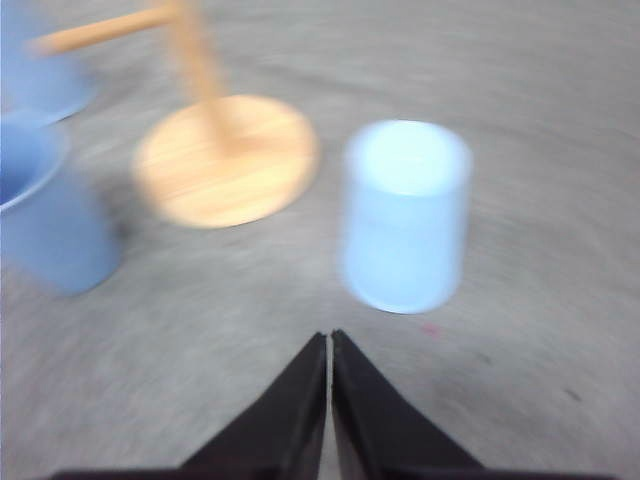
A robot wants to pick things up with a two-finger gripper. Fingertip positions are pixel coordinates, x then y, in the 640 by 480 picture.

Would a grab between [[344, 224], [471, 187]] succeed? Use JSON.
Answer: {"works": true}

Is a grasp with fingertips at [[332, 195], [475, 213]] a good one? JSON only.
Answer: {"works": true}

